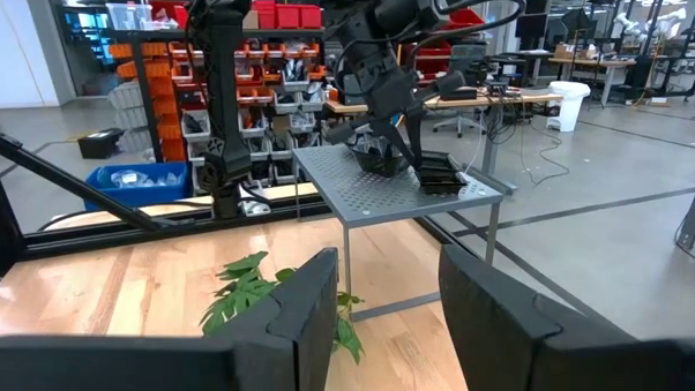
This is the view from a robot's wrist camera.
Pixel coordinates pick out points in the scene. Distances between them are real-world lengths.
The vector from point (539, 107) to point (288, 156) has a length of 2.2 metres.
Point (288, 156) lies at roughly 2.4 metres from the camera.
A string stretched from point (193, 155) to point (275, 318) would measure 2.5 metres.
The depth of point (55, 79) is 4.8 metres.
